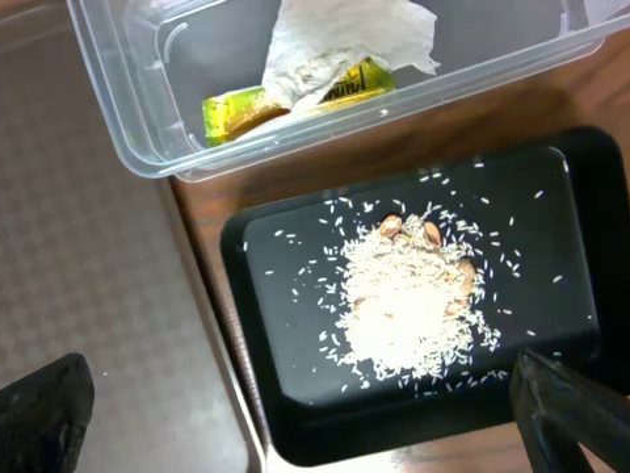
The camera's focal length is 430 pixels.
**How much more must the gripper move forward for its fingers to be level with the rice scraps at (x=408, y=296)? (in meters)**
Close to 0.203 m.

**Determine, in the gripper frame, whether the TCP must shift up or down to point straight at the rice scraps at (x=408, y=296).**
You'd move down.

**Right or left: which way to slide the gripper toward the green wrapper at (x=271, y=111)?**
Left for the green wrapper at (x=271, y=111).

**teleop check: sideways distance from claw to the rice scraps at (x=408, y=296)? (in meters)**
It comes to 0.086 m to the right.

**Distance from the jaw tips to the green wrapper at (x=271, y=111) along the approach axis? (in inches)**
About 9.1 in, forward only.

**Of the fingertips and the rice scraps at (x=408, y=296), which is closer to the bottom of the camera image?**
The fingertips are closer to the bottom edge than the rice scraps at (x=408, y=296).

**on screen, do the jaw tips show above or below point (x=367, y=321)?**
The jaw tips appear below point (x=367, y=321) in the image.

